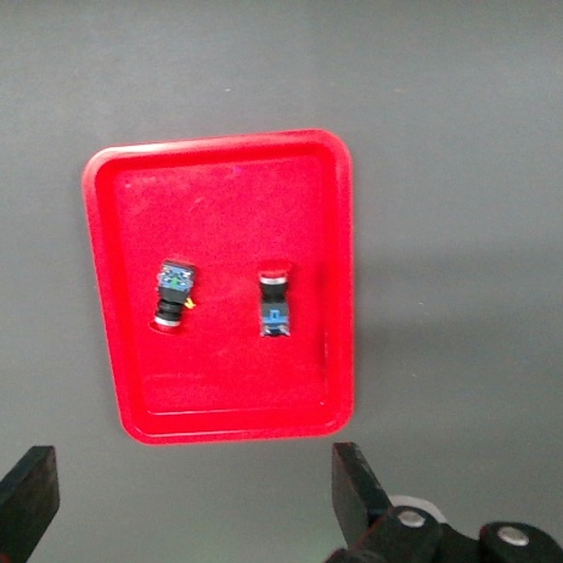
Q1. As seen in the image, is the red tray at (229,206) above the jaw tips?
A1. Yes.

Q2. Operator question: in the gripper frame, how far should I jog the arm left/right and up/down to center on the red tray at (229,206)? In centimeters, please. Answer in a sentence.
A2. In the gripper frame, pointing the fingers straight at the red tray at (229,206) calls for a shift of 1.3 cm right and 12.8 cm up.

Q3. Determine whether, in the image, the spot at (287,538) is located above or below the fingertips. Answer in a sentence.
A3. In the image, the spot at (287,538) is below the fingertips.

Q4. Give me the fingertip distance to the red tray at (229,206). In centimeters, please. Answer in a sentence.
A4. The straight-line distance between the gripper tips and the red tray at (229,206) is 37.0 cm.

